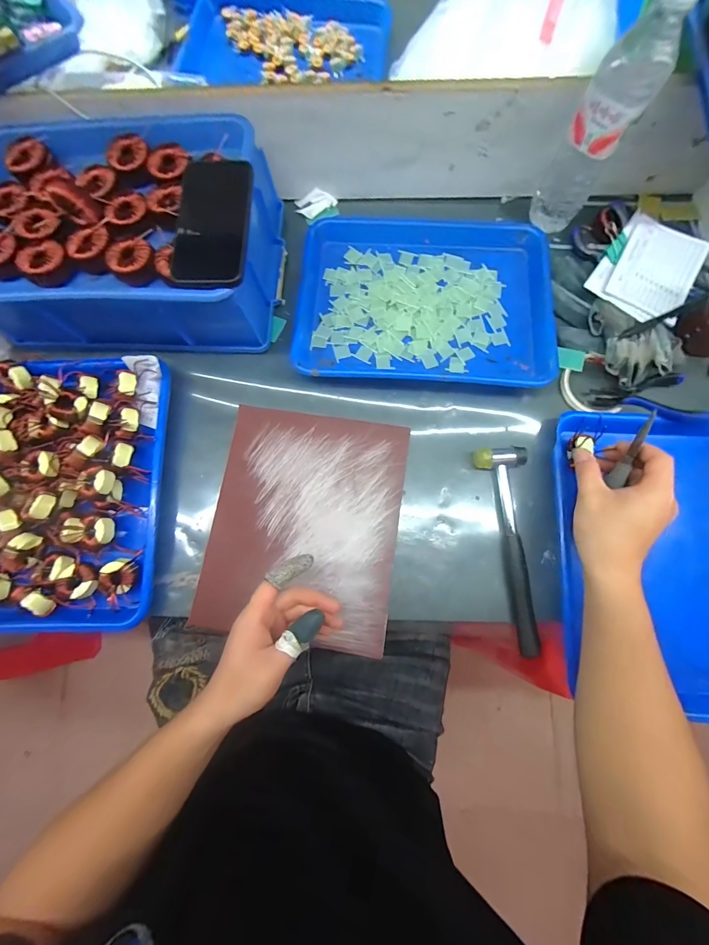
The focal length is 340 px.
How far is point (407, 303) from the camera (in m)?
0.46
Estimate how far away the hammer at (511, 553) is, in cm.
41.0
